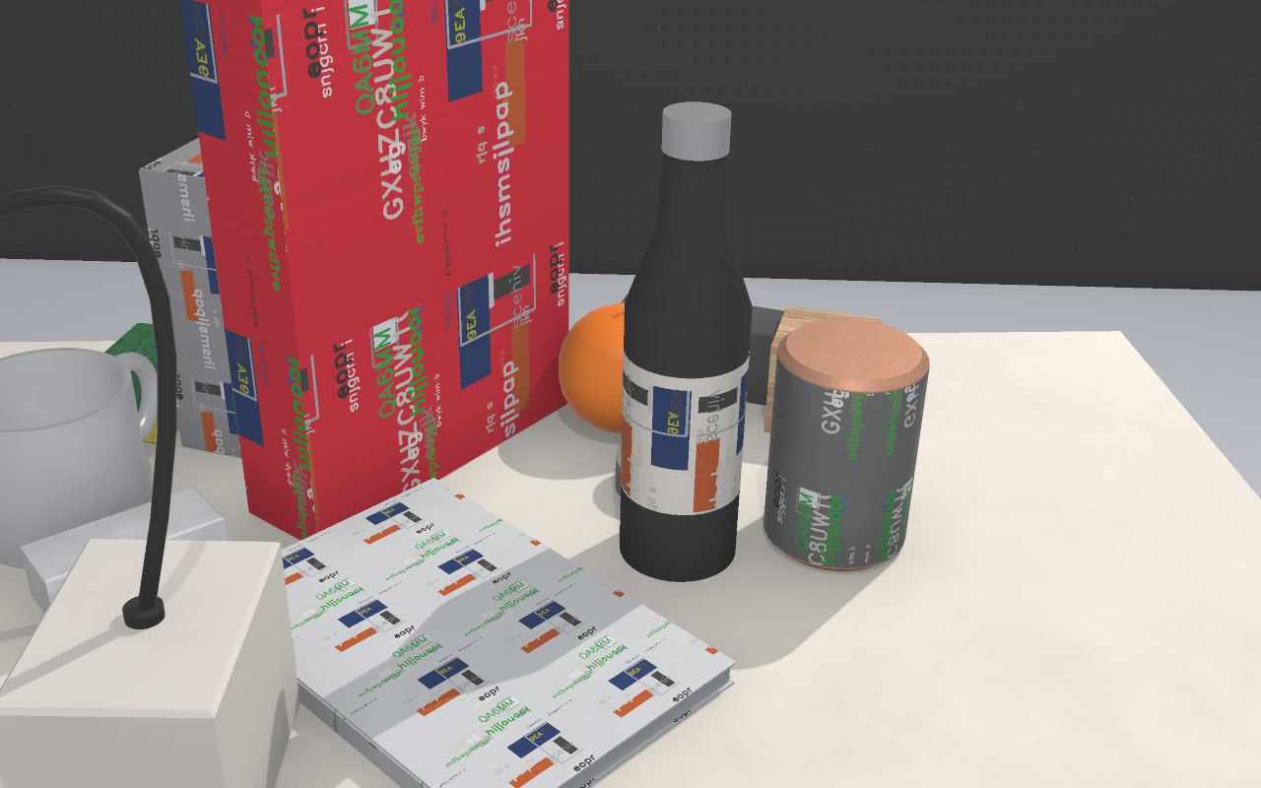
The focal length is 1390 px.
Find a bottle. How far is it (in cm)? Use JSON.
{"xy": [686, 364], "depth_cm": 63.5}
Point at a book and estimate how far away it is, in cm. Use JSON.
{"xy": [481, 650], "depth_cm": 62.5}
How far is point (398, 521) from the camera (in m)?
0.714
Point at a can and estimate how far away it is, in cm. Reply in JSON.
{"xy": [843, 442], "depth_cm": 66.4}
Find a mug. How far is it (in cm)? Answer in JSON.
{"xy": [75, 452], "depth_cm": 67.0}
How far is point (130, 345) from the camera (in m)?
0.849
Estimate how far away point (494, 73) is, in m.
0.704
